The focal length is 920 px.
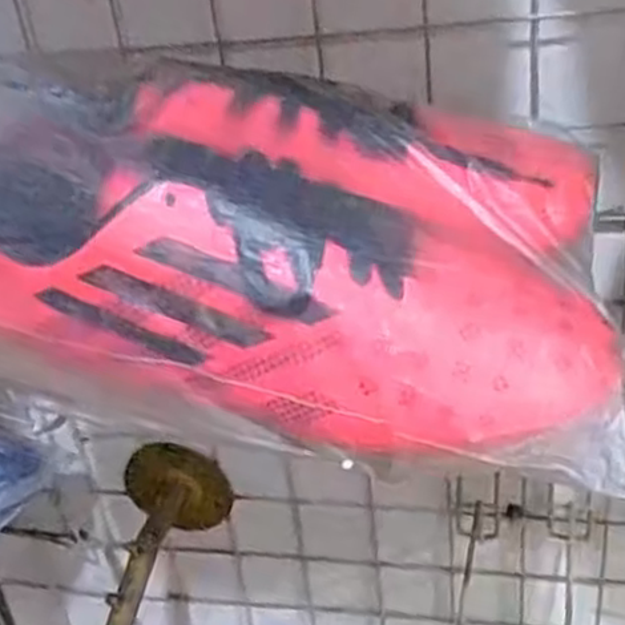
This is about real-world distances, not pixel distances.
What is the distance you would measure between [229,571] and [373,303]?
40.7 cm

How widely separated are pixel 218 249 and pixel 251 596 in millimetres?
424

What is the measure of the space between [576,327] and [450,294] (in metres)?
0.05

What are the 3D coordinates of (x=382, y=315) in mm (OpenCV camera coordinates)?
(23, 1, 305)

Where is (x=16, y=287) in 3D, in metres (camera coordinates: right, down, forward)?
(-0.106, -0.009, 0.329)

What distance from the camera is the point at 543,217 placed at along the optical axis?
0.35m

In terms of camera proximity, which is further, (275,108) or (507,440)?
(275,108)

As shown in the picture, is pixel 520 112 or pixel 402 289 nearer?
pixel 402 289

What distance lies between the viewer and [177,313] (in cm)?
31.6

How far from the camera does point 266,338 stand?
314 millimetres

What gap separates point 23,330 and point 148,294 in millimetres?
55

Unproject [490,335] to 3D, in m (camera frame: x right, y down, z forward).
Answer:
(0.060, 0.008, 0.310)

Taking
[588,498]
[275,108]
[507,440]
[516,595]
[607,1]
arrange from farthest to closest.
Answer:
[516,595], [588,498], [607,1], [275,108], [507,440]

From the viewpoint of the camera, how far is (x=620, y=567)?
585 millimetres

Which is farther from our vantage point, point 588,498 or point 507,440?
point 588,498

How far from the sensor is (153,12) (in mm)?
444

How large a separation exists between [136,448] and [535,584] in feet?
0.93

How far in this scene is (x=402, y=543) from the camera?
61.2cm

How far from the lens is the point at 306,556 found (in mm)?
633

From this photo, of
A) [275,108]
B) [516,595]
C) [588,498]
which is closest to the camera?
[275,108]

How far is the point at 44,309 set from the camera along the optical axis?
1.087 ft

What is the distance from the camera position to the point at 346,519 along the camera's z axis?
613 mm

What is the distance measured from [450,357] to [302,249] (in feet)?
0.20
